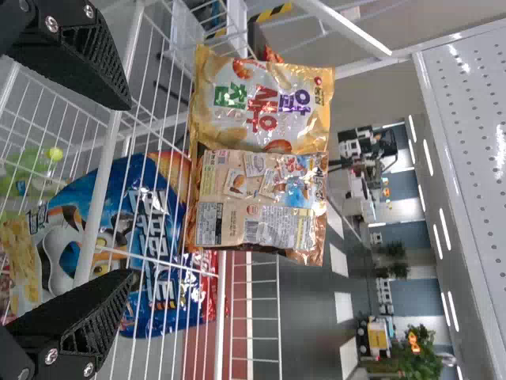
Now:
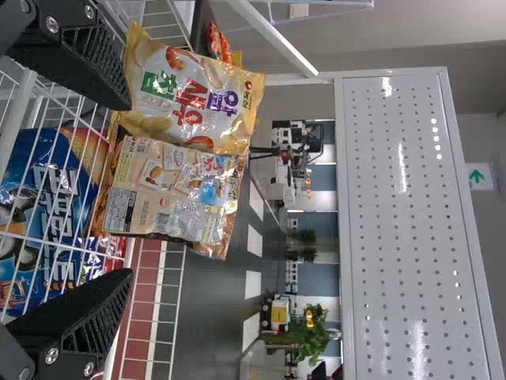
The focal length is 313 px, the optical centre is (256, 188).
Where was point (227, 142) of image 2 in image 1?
[304, 142]
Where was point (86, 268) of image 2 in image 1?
[184, 287]
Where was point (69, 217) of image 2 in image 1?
[163, 236]
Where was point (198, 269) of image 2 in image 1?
[284, 294]
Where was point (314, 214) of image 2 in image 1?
[398, 225]
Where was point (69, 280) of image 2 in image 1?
[170, 299]
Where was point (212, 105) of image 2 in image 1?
[284, 107]
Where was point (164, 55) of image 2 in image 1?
[231, 67]
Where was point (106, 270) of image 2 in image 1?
[202, 288]
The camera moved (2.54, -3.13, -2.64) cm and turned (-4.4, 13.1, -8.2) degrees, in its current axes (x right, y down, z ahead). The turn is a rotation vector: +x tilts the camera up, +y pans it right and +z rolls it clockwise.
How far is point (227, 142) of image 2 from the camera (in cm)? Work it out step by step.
Match in image 1: (304, 142)
Lens distortion: small
Corrected for the turn = (304, 142) rotated by (4.4, -13.1, 8.2) degrees = (240, 120)
Disparity in y = 120 − 142 = -22 px
Pixels from centre = 120 − 188 = -68 px
Depth = (focal length × move down − pixels from centre × move ahead) / disparity = (313 × (-3.13) − (-68) × (-2.64)) / (-22) = (-979.69 − 179.52) / (-22) = -1159.21 / (-22) = 52.7 cm
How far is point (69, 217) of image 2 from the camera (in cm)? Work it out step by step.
Match in image 1: (163, 236)
Lens distortion: small
Corrected for the turn = (163, 236) rotated by (4.4, -13.1, 8.2) degrees = (74, 195)
Disparity in y = 195 − 217 = -22 px
Pixels from centre = 195 − 188 = 7 px
Depth = (focal length × move down − pixels from centre × move ahead) / disparity = (313 × (-3.13) − 7 × (-2.64)) / (-22) = (-979.69 − (-18.48)) / (-22) = -961.21 / (-22) = 43.7 cm
